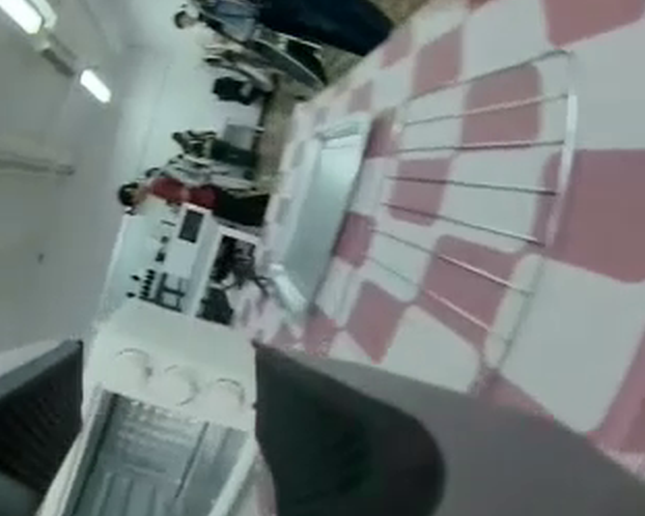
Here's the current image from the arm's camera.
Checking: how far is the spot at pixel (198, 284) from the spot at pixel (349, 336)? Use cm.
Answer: ~205.5 centimeters
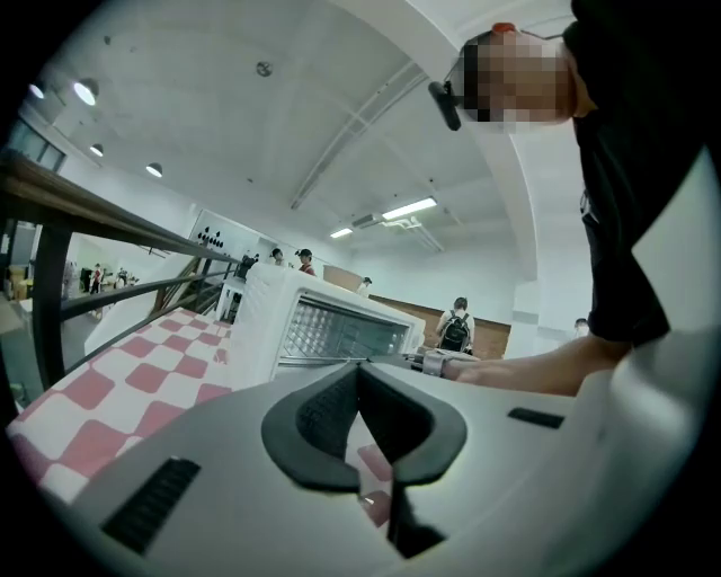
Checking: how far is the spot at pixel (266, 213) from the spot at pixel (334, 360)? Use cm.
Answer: ~600.2 centimeters
